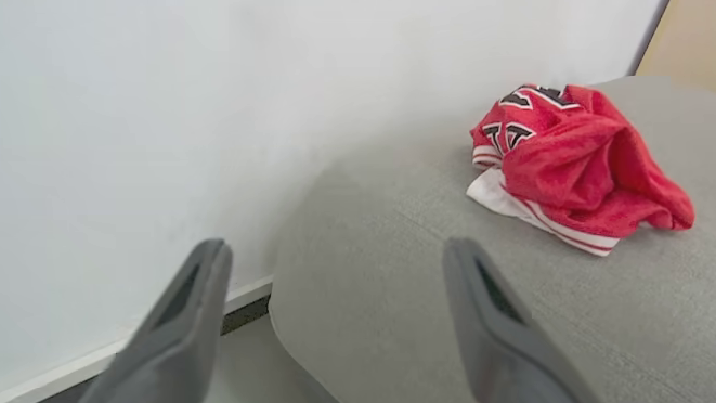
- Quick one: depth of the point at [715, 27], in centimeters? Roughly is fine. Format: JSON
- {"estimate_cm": 131}
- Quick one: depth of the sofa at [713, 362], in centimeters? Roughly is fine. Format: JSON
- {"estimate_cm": 38}
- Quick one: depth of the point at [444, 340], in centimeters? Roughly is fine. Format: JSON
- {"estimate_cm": 45}
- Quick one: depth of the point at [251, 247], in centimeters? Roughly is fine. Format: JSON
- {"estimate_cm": 72}
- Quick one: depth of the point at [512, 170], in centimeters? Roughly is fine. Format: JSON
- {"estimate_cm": 45}
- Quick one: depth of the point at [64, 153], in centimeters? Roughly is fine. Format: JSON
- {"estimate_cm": 45}
